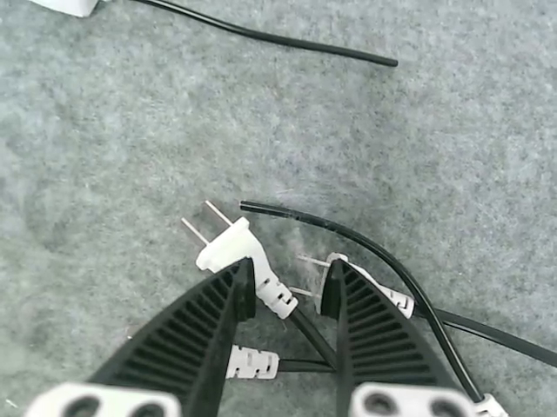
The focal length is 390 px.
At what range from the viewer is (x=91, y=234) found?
153 millimetres

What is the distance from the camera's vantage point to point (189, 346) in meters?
0.091

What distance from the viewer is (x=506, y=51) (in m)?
0.206

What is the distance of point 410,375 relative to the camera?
0.082 m

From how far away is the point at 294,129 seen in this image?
0.176 meters

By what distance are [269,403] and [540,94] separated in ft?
0.652

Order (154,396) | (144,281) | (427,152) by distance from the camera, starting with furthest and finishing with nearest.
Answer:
(427,152), (144,281), (154,396)

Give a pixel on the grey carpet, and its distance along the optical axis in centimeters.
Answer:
(452, 156), 18.7 centimeters

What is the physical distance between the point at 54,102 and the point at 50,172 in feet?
0.096

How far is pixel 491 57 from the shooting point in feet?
0.668

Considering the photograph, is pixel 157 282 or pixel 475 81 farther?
pixel 475 81

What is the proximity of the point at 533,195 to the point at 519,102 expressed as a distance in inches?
1.91

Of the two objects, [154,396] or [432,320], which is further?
[432,320]

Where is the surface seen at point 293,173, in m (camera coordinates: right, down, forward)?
(0.009, -0.013, 0.171)

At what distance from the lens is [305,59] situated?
0.184m

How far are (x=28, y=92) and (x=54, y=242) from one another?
0.204 feet

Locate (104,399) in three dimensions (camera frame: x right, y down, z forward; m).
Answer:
(-0.031, 0.035, 0.072)

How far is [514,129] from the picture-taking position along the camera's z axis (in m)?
0.196
